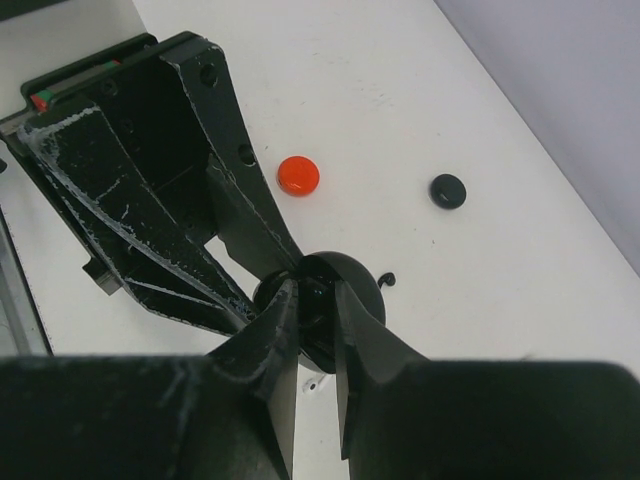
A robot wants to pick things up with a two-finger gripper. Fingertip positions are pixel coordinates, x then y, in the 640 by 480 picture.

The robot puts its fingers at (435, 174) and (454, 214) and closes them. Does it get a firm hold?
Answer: Yes

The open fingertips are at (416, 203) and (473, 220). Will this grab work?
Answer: No

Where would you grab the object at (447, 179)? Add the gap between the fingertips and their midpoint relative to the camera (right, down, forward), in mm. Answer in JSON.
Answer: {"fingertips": [[427, 175], [463, 213]], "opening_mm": 69, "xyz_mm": [165, -65, 519]}

